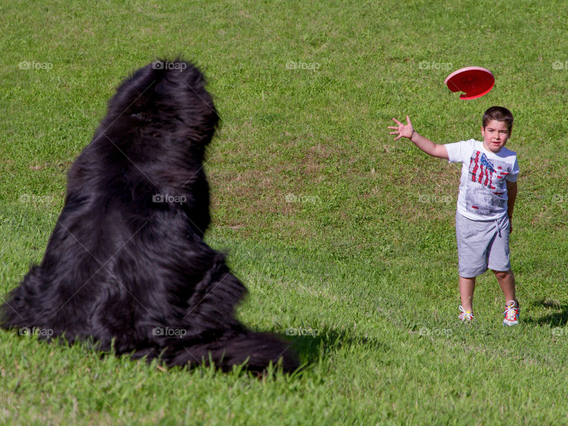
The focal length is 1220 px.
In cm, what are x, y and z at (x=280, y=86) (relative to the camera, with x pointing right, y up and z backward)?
(-9, 300, -2884)

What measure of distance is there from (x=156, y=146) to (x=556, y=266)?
11.8 m

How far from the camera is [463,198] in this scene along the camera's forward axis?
40.9ft

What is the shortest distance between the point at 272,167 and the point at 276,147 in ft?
3.89

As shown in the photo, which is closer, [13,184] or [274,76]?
[13,184]

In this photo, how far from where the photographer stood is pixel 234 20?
114ft

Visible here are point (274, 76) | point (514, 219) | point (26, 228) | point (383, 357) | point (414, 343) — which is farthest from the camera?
point (274, 76)

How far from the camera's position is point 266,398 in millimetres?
5895

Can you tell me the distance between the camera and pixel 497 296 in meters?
15.9

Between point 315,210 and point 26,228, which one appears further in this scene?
point 315,210

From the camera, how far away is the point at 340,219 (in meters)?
20.8

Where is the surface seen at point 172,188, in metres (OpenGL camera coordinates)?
(-0.60, 0.13, -6.54)

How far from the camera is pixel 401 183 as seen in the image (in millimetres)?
22600

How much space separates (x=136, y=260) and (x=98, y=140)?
0.99 m

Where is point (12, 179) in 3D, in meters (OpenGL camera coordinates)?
(-5.15, 0.64, -23.12)

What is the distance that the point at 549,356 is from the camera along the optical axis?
36.6 ft

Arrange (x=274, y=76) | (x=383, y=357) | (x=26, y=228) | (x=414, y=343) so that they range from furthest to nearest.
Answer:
(x=274, y=76), (x=26, y=228), (x=414, y=343), (x=383, y=357)

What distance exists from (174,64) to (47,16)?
29.2 metres

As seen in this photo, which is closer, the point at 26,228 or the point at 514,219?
the point at 26,228

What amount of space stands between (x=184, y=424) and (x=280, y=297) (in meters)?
6.04

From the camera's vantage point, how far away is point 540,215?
66.5 ft

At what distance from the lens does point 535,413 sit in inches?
294

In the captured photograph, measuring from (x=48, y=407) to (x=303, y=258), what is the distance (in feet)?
40.8
